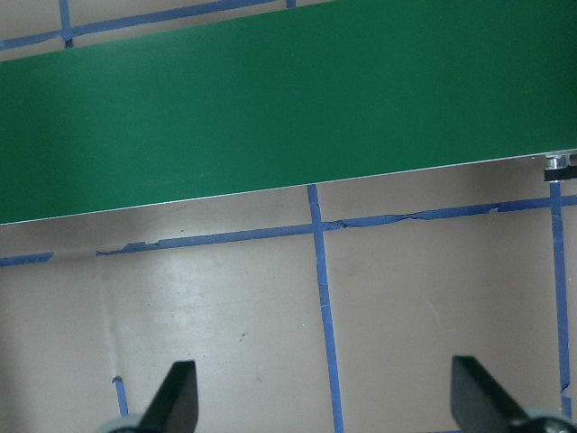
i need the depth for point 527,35 Around 34.1 cm
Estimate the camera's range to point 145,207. Around 45.9 cm
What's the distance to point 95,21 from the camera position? Around 44.3 cm
